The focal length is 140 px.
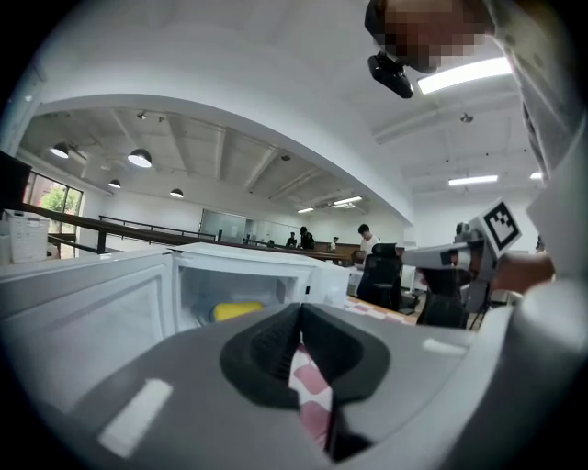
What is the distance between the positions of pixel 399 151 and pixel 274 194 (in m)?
4.070

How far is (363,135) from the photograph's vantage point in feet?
6.836

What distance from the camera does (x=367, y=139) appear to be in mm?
2164

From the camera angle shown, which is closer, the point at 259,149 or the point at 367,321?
the point at 367,321

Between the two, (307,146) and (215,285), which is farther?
(307,146)

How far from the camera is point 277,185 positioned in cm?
469.7

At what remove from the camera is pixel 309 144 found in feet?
4.720

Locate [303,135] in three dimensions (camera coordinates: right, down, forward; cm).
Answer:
(9.6, -116.4, 139.7)

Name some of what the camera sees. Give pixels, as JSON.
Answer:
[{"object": "corn", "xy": [238, 312]}]

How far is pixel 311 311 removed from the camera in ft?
0.307

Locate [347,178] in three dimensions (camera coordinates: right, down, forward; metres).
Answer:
(0.795, -0.875, 1.948)

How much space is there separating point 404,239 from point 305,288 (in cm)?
483.5

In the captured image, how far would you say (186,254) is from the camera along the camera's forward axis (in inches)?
9.68

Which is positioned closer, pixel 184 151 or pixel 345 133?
pixel 345 133

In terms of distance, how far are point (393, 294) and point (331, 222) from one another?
13.422ft

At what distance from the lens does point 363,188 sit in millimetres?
2175

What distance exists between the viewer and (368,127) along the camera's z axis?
2149mm

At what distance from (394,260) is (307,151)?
1590mm
